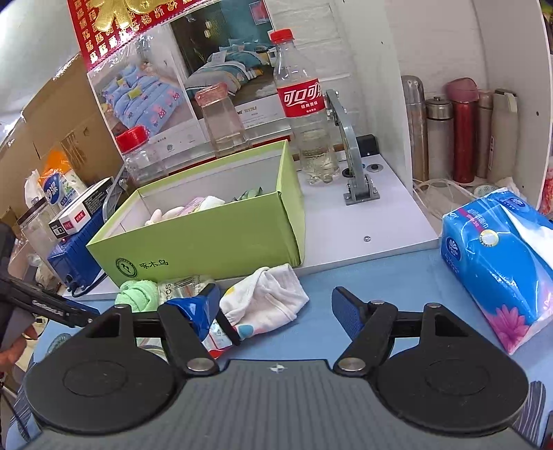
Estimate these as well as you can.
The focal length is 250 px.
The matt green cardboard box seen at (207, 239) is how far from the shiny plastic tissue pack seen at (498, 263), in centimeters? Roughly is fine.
Around 26 centimeters.
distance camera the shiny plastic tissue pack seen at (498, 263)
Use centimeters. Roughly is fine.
Roughly 14 centimeters.
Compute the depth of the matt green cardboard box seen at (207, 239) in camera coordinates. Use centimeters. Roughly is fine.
Roughly 25 centimeters from the viewpoint.
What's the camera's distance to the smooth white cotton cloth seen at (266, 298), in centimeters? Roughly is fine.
22 centimeters.
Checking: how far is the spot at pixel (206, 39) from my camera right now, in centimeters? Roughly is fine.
It's 37 centimeters away.
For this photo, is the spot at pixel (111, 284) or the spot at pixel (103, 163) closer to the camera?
The spot at pixel (111, 284) is closest.
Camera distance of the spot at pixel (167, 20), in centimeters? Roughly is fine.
About 34 centimeters.
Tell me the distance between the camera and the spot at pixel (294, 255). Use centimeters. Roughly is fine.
Depth: 26 centimeters.
